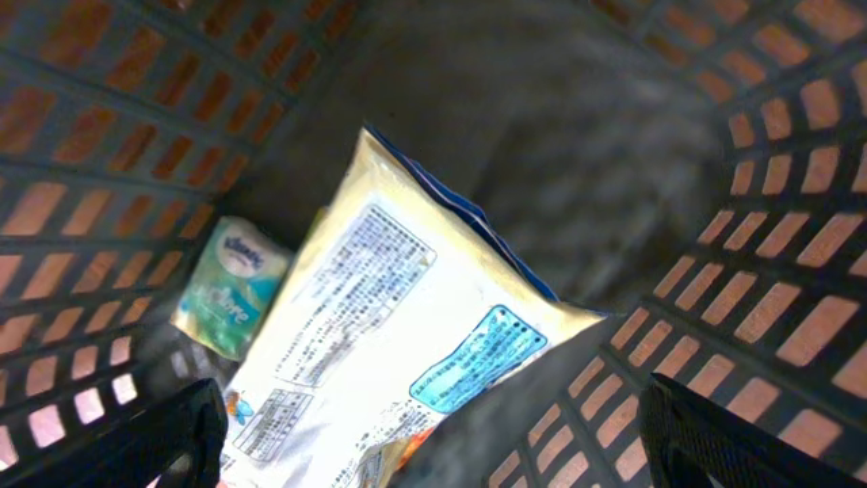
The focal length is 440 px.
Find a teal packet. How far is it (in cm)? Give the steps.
Pixel: (241, 265)
Edges: (204, 343), (260, 231)
Size in pixels = √((260 - 204)² + (343 - 231)²) = 125 px
Physical size ≈ 7.4 cm
Depth = focal length × physical size / size in pixels = 440 × 7.4 / 125 = 26.0 cm
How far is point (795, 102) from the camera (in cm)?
18.8
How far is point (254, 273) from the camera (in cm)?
25.6
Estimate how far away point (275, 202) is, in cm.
28.0
